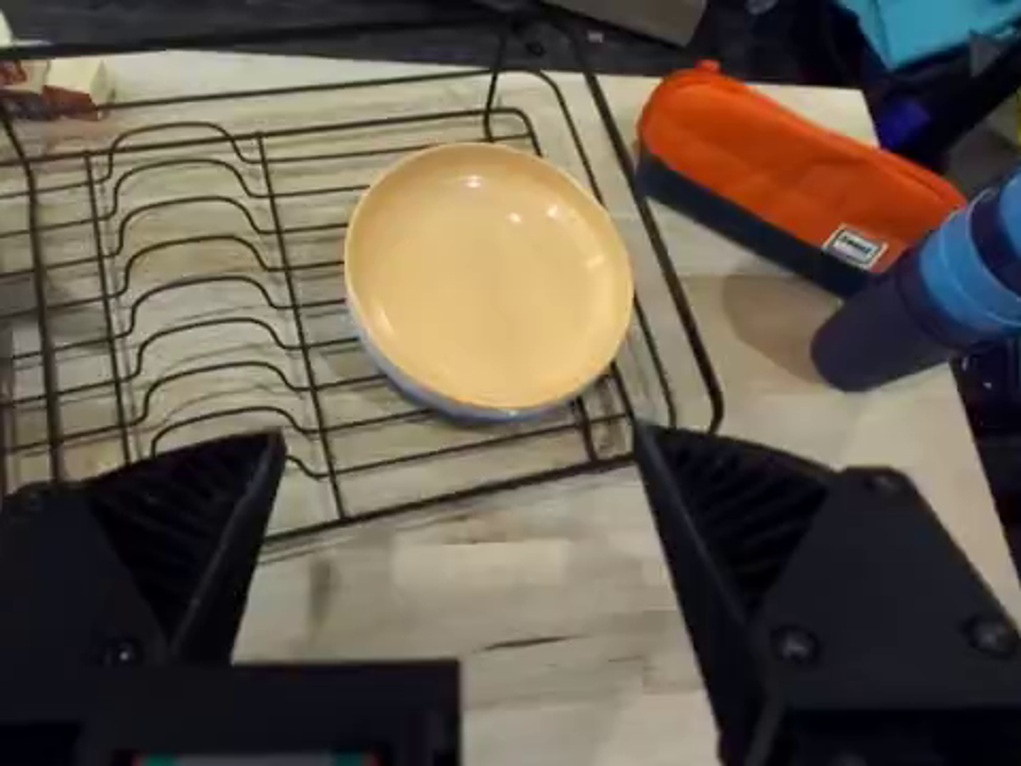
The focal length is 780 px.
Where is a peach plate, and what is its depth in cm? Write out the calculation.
Pixel: (488, 267)
Opposite edges: (381, 177), (587, 383)
Span in the image = √((587 − 381)² + (383 − 177)²) = 291 px
Physical span ≈ 17.5 cm
Depth = focal length × physical span / span in the image = 780 × 17.5 / 291 = 46.9 cm
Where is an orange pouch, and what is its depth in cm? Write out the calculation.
Pixel: (809, 194)
Opposite edges: (756, 252), (818, 128)
Span in the image = √((818 − 756)² + (252 − 128)²) = 139 px
Physical span ≈ 9.9 cm
Depth = focal length × physical span / span in the image = 780 × 9.9 / 139 = 55.6 cm
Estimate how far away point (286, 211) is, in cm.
52.4
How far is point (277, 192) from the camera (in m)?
0.527
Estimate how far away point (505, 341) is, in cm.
46.7
